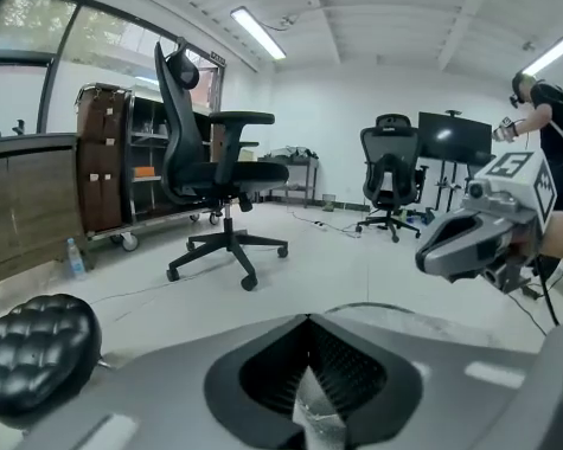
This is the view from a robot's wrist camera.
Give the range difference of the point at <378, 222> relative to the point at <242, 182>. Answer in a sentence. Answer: It's 0.95 metres farther away.
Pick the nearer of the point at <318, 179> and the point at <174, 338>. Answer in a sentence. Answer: The point at <174, 338> sits closer.
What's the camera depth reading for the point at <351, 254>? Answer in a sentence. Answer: Its depth is about 1.14 metres.
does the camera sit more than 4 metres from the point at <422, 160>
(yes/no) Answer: no
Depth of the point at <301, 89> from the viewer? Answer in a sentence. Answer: The depth is 2.92 metres.
